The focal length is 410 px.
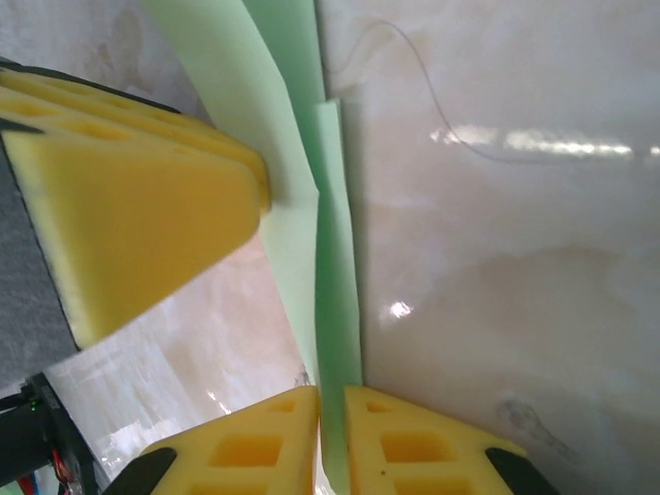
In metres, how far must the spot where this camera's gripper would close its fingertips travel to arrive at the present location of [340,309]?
0.024

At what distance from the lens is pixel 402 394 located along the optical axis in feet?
0.272

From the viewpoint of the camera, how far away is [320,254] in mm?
88

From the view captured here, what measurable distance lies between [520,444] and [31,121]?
0.310 feet

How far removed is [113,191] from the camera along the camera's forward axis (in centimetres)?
6.2

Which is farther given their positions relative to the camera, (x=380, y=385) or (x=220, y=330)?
(x=220, y=330)

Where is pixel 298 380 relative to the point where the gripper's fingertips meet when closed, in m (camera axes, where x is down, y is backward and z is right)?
(-0.002, -0.013, -0.009)

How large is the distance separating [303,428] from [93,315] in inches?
1.53

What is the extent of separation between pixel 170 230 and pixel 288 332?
0.154 feet

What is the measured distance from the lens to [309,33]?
0.257 ft

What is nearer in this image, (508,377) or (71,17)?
(508,377)

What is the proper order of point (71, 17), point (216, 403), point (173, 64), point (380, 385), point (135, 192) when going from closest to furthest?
point (135, 192)
point (380, 385)
point (173, 64)
point (216, 403)
point (71, 17)

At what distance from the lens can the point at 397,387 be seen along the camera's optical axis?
0.083 m

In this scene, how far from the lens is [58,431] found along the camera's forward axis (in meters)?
0.356

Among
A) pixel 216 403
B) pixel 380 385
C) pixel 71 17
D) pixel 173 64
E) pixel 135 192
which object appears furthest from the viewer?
pixel 71 17

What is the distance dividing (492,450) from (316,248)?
50 mm

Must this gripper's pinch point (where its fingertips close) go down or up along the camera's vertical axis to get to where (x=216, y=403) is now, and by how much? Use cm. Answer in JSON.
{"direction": "down", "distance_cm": 1.8}

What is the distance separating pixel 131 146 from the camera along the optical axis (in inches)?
2.65

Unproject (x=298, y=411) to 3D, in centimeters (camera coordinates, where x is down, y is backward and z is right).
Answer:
(3.0, -7.6, -0.6)

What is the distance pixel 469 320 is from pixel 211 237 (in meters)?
0.048

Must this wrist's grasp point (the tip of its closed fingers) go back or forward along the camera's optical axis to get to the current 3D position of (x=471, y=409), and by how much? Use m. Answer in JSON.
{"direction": "back", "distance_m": 0.021}

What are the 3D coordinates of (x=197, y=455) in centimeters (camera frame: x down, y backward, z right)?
(3.1, -6.2, -2.1)

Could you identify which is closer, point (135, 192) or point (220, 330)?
point (135, 192)

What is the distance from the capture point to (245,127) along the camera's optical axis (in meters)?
0.098

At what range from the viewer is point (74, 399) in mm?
321

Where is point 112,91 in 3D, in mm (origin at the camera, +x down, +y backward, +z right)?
(-43, -107, -58)
